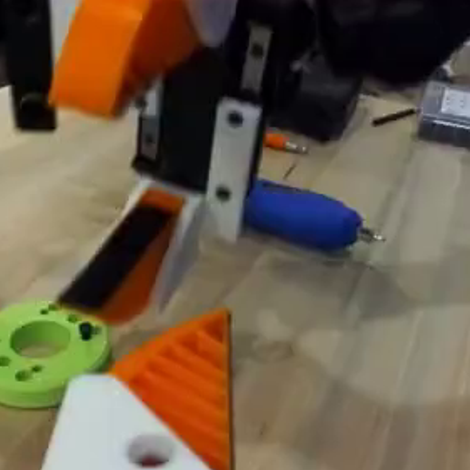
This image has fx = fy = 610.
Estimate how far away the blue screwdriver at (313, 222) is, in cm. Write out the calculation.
True size ~ 4.7 cm
Endpoints: (307, 246), (322, 194)
Size in pixels = sqrt((322 - 307)**2 + (246 - 194)**2) = 54 px
Depth = focal length * true size / size in pixels = 610 * 4.7 / 54 = 53.1 cm
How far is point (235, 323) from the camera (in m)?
0.455
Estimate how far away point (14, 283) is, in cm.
46.9
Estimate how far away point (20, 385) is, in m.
0.361
